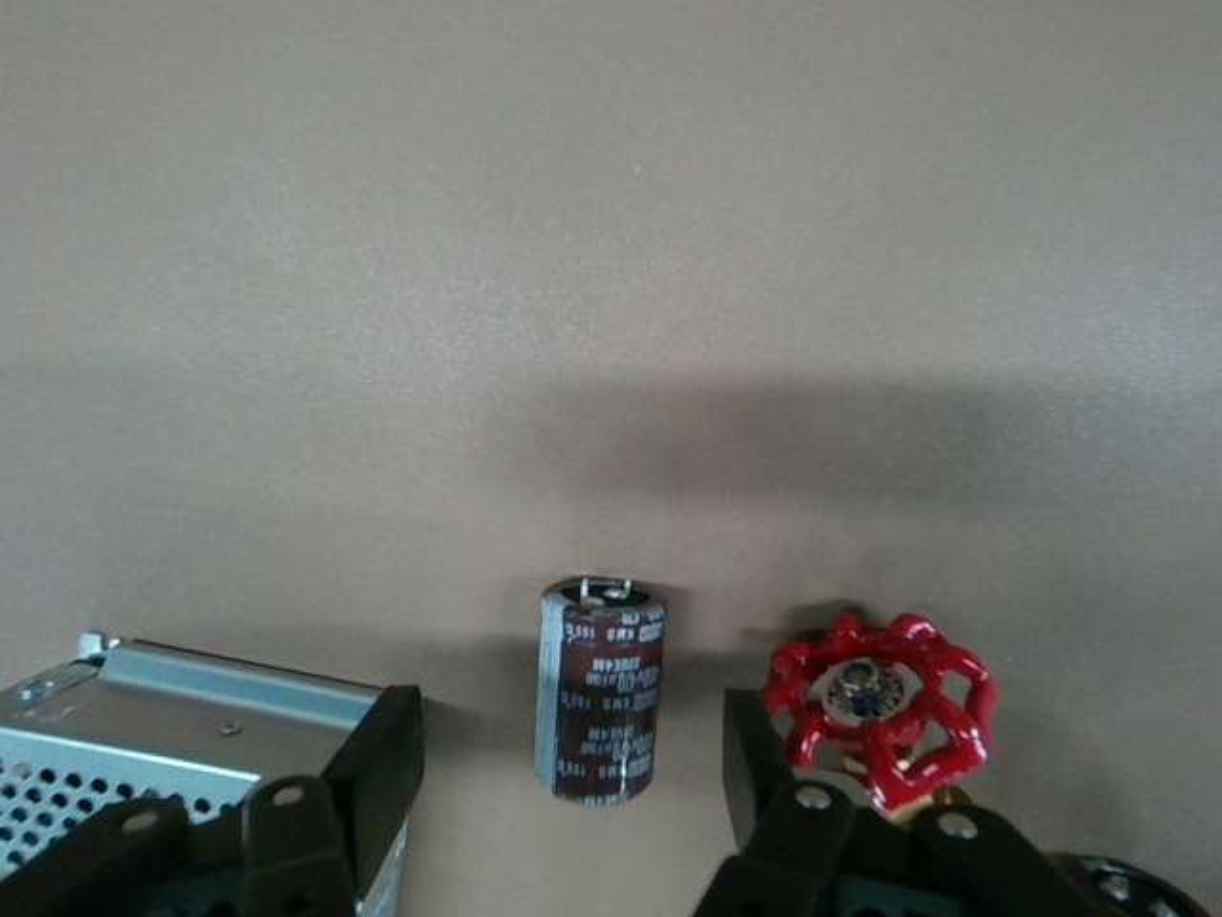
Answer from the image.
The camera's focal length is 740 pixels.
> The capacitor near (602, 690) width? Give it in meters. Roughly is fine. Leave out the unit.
0.03
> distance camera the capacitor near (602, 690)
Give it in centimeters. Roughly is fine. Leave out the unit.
17
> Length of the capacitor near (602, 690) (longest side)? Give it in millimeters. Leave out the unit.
53
